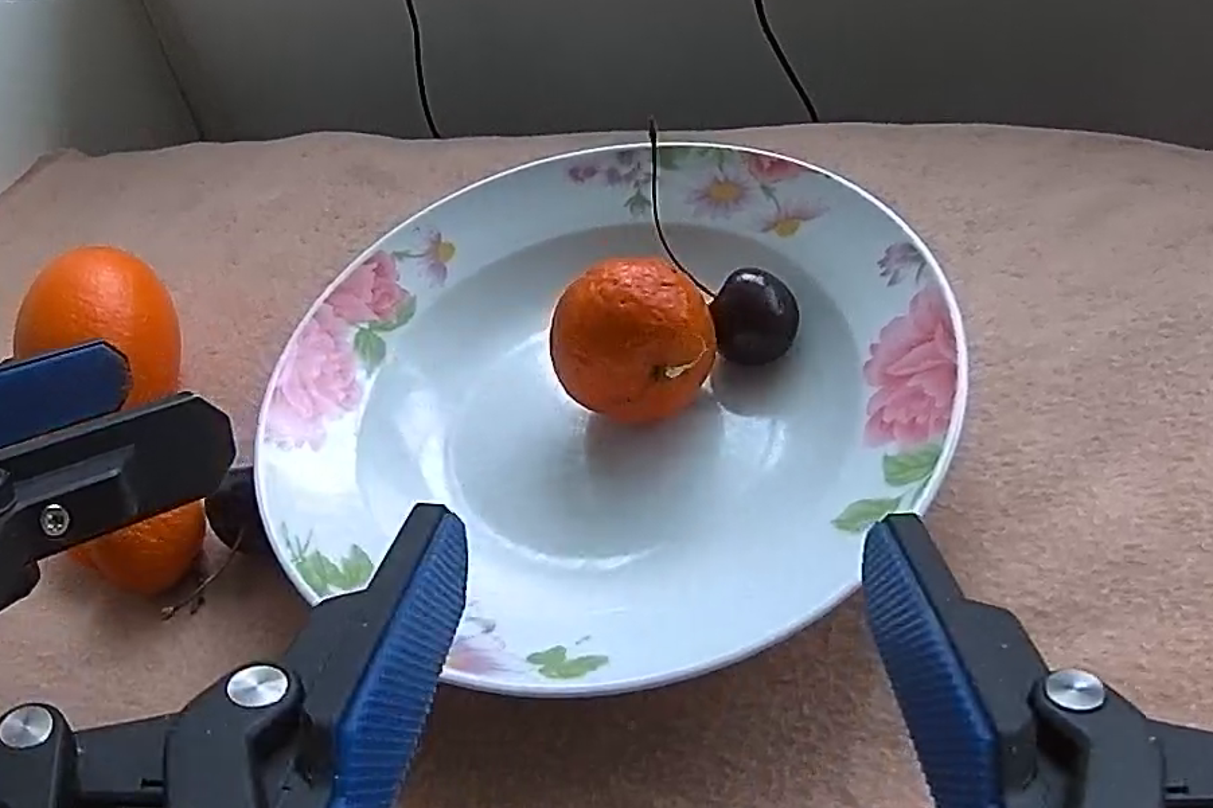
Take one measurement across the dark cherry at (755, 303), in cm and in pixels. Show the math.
Real span ≈ 2.6 cm
Edge pixels: (755, 268), (755, 366)
Span in pixels = 366 - 268 = 98 px
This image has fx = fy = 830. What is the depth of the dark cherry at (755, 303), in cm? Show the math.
Depth = focal length × real span / span in pixels = 830 × 2.6 / 98 = 22.0 cm
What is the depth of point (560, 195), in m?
0.263
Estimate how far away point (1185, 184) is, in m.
0.257
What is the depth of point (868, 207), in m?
0.221
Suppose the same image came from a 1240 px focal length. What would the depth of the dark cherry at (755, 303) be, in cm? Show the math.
Depth = focal length × real span / span in pixels = 1240 × 2.6 / 98 = 32.9 cm
